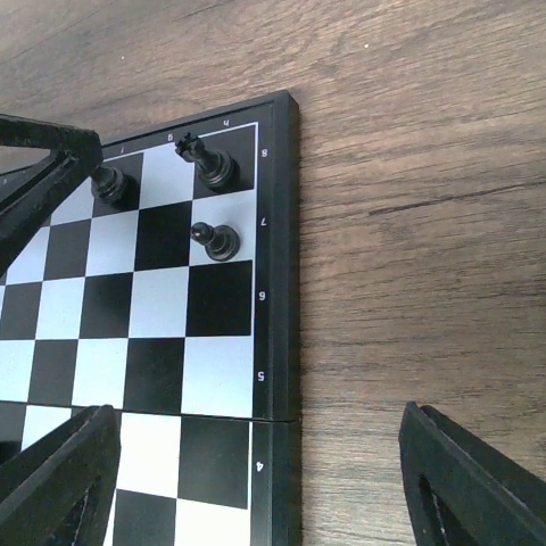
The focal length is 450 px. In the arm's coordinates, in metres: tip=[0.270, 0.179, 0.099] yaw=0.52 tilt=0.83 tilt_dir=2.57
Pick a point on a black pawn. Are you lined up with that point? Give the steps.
Black pawn: at (222, 241)
Spot straight below the gripper: (359, 418)
Offset right in the picture ~ -0.045 m
Offset up in the picture ~ 0.070 m
Picture right, in the arm's axes = (cos(yaw), sin(yaw)) = (cos(0.52), sin(0.52)) = (0.868, 0.497)
Picture up, in the arm's axes = (-sin(yaw), cos(yaw)) = (-0.497, 0.868)
Move = offset right * picture right + offset up * picture up = -0.045 * (0.868, 0.497) + 0.070 * (-0.497, 0.868) = (-0.074, 0.038) m
Goal = tip + move = (0.270, 0.179) + (-0.074, 0.038) = (0.196, 0.217) m
Distance to move = sqrt((-0.074)**2 + 0.038**2) = 0.083 m
Lined up (within 0.02 m)? 0.083 >= 0.02, so no
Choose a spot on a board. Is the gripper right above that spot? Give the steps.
Board: at (113, 312)
Spot straight below the gripper: (359, 418)
Offset right in the picture ~ -0.111 m
Offset up in the picture ~ 0.046 m
Picture right, in the arm's axes = (cos(yaw), sin(yaw)) = (cos(0.52), sin(0.52)) = (0.868, 0.497)
Picture up, in the arm's axes = (-sin(yaw), cos(yaw)) = (-0.497, 0.868)
Move = offset right * picture right + offset up * picture up = -0.111 * (0.868, 0.497) + 0.046 * (-0.497, 0.868) = (-0.119, -0.015) m
Goal = tip + move = (0.270, 0.179) + (-0.119, -0.015) = (0.151, 0.164) m
Distance to move = sqrt((-0.119)**2 + (-0.015)**2) = 0.120 m
Lined up (within 0.02 m)? 0.120 >= 0.02, so no
